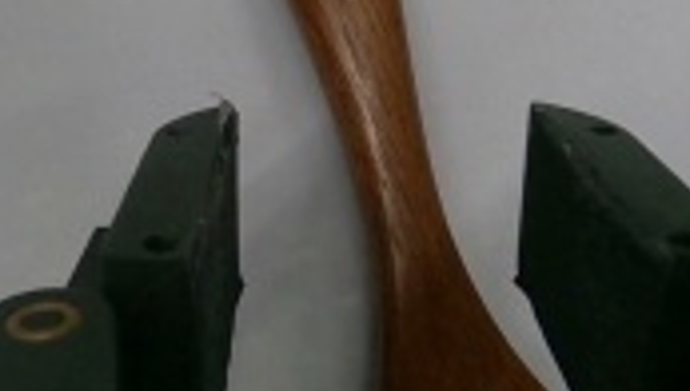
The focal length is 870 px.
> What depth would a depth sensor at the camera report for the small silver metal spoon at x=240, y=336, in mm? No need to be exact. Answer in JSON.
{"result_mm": null}
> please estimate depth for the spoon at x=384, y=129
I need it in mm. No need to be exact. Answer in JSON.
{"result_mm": 125}
